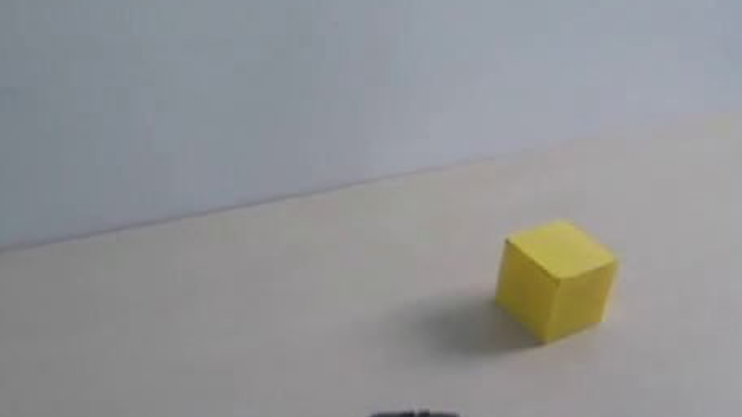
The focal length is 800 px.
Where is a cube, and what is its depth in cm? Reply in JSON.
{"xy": [558, 278], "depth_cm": 57.1}
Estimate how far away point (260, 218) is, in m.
0.705
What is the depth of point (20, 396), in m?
0.503
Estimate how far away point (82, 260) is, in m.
0.626
